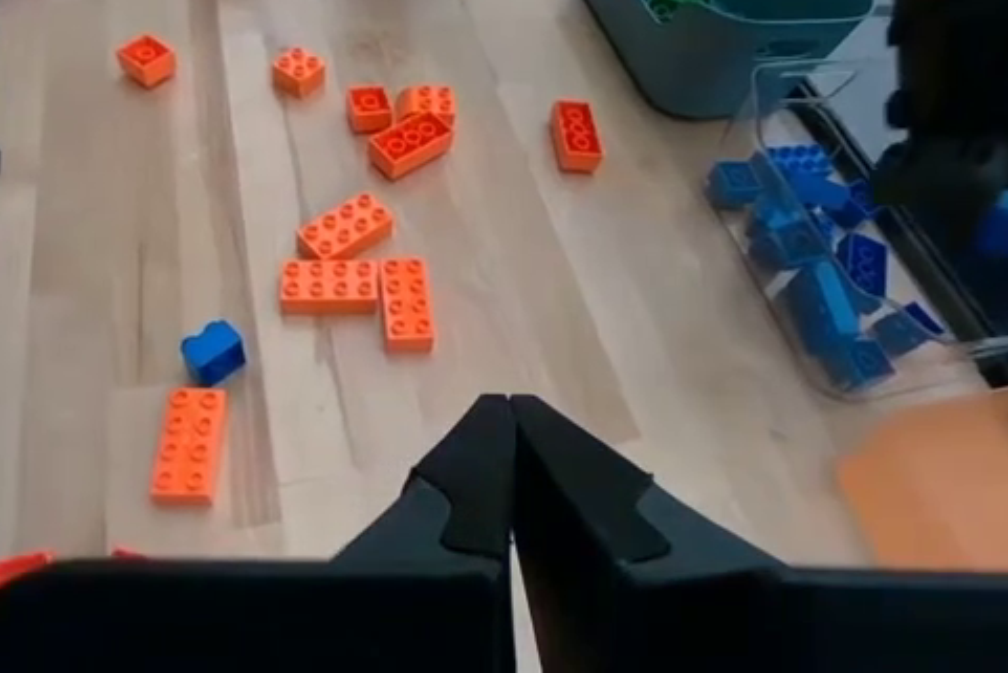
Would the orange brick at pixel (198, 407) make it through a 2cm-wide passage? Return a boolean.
False
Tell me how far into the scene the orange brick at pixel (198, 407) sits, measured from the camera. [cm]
39.6cm.
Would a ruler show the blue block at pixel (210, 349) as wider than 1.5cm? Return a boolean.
True
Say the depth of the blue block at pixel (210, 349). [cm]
40.7cm.
